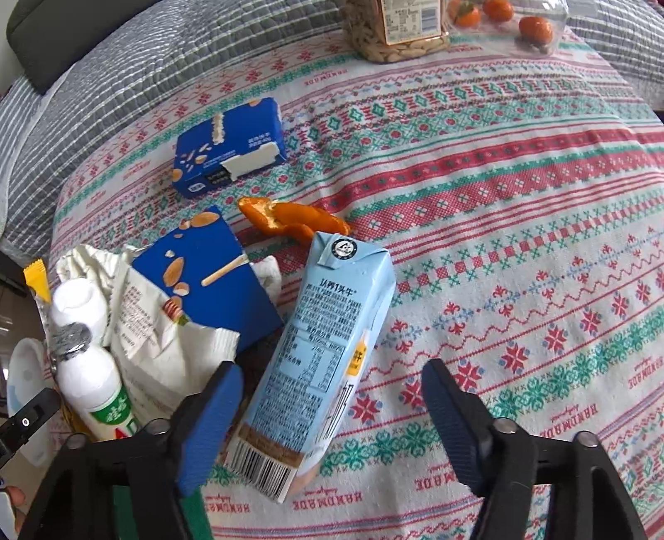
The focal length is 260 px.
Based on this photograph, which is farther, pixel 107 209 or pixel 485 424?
pixel 107 209

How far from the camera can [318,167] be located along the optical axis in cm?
20.4

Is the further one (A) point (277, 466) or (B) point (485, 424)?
(A) point (277, 466)

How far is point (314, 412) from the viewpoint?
0.356 ft

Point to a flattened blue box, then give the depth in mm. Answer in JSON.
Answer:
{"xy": [207, 270], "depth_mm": 155}

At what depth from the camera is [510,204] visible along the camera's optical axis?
0.164 meters

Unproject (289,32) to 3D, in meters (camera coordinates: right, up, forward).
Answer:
(-0.050, 0.286, 0.262)

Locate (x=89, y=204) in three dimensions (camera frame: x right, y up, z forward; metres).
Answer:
(-0.291, 0.089, 0.265)

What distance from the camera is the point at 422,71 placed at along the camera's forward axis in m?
0.216

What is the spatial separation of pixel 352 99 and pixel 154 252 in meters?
0.190

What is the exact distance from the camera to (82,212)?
266mm

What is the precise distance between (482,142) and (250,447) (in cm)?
23.2

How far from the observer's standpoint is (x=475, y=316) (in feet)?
0.492

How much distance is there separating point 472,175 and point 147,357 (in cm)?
21.5

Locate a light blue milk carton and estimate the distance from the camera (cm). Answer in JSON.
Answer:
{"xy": [327, 344], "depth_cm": 11.3}

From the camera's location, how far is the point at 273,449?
10.7cm

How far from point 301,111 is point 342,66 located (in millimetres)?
70

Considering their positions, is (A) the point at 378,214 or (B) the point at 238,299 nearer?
(B) the point at 238,299

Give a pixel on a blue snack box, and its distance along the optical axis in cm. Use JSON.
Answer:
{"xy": [228, 145], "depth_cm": 20.0}

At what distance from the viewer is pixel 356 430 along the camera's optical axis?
5.85 inches

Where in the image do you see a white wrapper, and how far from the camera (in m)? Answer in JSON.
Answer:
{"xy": [165, 344], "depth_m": 0.123}
